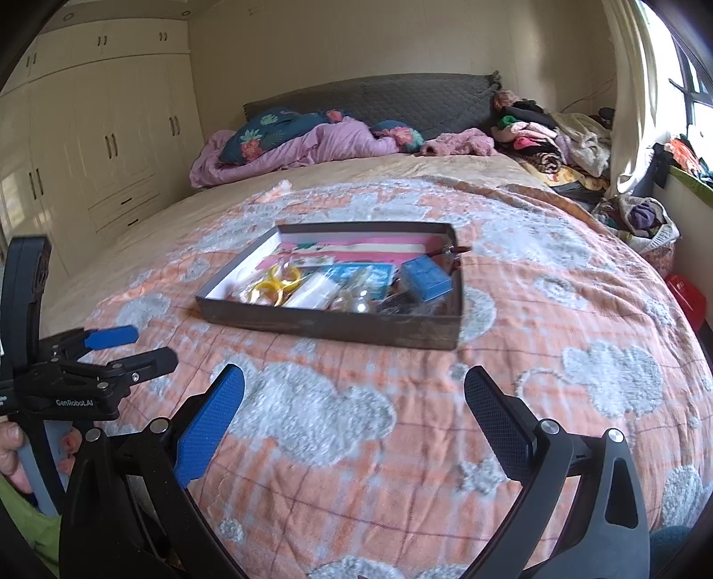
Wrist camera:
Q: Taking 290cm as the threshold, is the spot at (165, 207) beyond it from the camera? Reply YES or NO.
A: NO
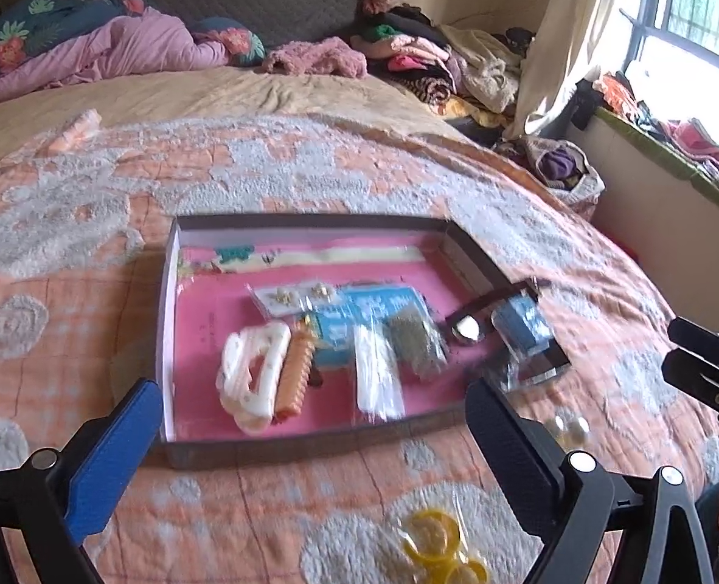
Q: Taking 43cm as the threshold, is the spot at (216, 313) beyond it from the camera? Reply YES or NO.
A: NO
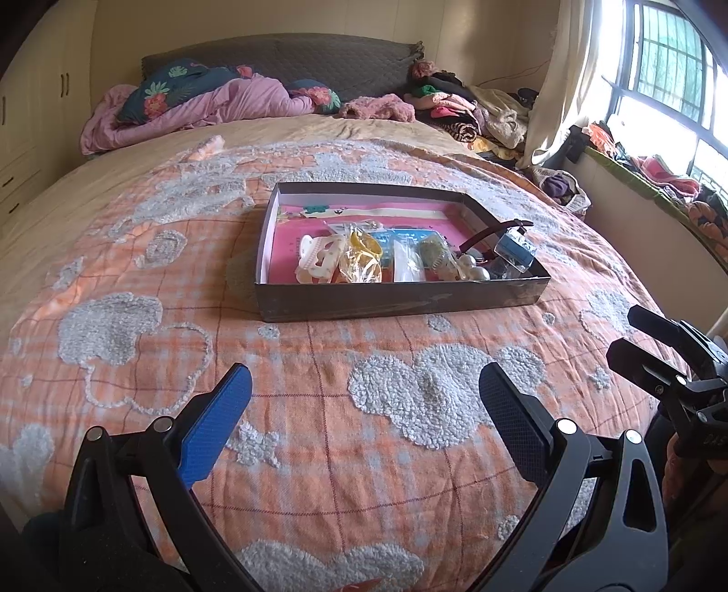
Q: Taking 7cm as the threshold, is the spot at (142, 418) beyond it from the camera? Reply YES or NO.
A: YES
